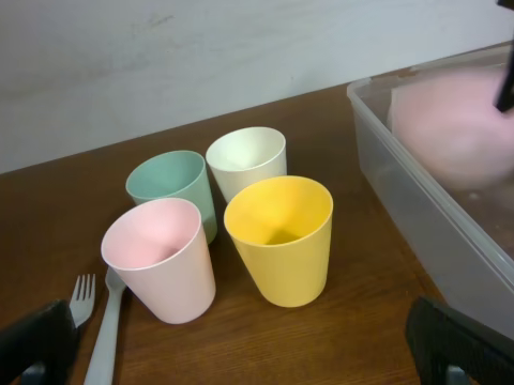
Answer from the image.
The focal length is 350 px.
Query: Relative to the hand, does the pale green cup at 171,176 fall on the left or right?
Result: left
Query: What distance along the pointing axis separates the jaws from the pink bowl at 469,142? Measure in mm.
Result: 260
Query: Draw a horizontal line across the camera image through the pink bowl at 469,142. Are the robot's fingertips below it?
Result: yes
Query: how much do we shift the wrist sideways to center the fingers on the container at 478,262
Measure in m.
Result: 0.138 right
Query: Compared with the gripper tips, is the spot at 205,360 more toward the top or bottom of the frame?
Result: bottom
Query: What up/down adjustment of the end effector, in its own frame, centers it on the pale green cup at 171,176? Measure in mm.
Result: 74 down
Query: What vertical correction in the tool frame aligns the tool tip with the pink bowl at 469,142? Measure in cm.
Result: 3.3 down
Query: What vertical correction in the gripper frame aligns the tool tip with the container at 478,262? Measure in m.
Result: 0.055 down
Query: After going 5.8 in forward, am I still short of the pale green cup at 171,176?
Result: yes
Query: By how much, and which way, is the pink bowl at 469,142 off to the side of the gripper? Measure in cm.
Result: 22.2 right
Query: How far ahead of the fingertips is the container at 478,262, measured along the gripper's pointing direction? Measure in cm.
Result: 9.5
